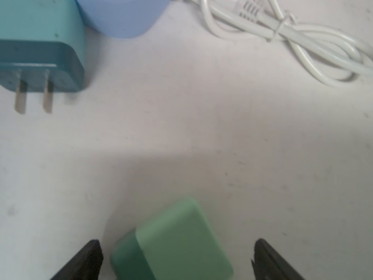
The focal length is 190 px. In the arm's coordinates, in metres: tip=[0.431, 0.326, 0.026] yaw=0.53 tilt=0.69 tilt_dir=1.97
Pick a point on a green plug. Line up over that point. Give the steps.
Green plug: pixel (172, 266)
Where the gripper would land: (176, 248)
Offset right in the picture ≈ -0.003 m
Offset up in the picture ≈ -0.004 m
Picture right, in the arm's axes = (cos(yaw), sin(yaw)) = (cos(0.53), sin(0.53)) = (0.863, 0.506)
Picture up, in the arm's axes = (-sin(yaw), cos(yaw)) = (-0.506, 0.863)
Move = offset right * picture right + offset up * picture up = -0.003 * (0.863, 0.506) + (-0.004) * (-0.506, 0.863) = (-0.001, -0.005) m
Target = tip + move = (0.431, 0.326) + (-0.001, -0.005) = (0.430, 0.321) m
Distance to move = sqrt((-0.001)^2 + (-0.005)^2) = 0.005 m
Lined up before moving (within 0.02 m)? 0.005 < 0.02, so yes
